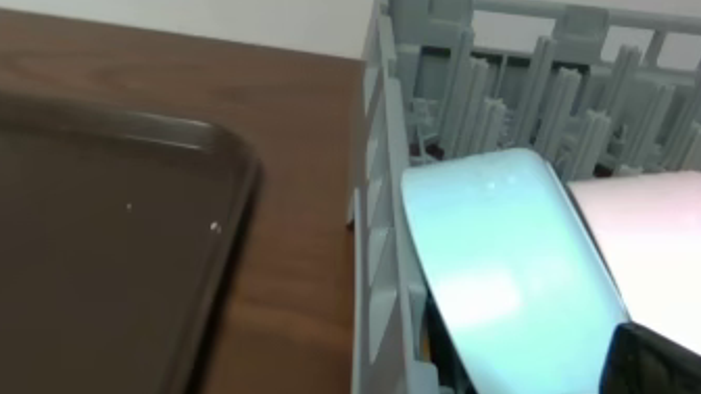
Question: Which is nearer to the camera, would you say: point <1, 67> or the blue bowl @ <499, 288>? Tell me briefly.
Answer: Looks like the blue bowl @ <499, 288>.

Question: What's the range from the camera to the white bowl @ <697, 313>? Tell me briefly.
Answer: 8.6 inches from the camera.

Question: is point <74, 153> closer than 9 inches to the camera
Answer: no

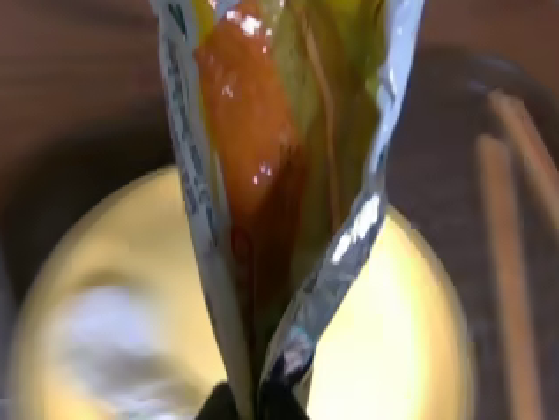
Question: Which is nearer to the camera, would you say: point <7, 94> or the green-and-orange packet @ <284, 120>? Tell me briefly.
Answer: Looks like the green-and-orange packet @ <284, 120>.

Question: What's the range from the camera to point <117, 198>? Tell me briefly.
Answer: 9.8 inches from the camera.

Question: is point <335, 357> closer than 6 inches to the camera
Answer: no

